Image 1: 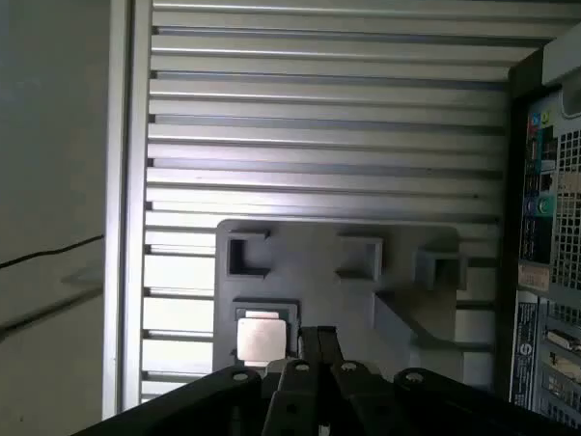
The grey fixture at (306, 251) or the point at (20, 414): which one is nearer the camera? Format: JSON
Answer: {"result": "grey fixture at (306, 251)"}
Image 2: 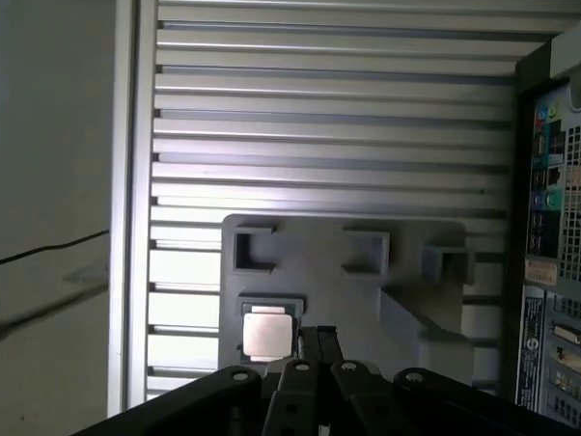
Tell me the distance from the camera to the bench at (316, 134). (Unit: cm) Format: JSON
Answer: {"result_cm": 34.5}
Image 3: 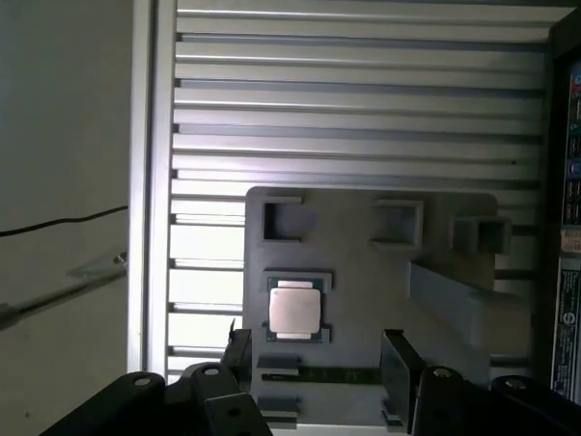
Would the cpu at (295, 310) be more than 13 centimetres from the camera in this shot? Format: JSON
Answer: {"result": true}
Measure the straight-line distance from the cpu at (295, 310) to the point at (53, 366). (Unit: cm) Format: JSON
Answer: {"result_cm": 121.8}
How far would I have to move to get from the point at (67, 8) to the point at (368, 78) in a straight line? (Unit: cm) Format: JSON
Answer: {"result_cm": 122.5}
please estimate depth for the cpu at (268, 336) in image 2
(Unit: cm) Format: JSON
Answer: {"result_cm": 32.6}
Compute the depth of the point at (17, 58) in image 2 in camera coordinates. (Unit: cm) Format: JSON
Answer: {"result_cm": 117.2}
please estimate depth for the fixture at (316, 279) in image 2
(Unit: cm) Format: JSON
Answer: {"result_cm": 33.9}
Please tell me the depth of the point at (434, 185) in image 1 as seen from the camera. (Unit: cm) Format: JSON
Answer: {"result_cm": 34.4}
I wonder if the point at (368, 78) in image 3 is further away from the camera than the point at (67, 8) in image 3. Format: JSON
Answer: {"result": false}
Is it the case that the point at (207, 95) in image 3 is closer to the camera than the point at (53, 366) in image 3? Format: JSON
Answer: {"result": true}
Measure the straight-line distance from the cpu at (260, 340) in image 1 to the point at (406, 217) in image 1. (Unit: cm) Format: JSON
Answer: {"result_cm": 16.9}
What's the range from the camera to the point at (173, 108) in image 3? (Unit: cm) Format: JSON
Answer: {"result_cm": 33.7}
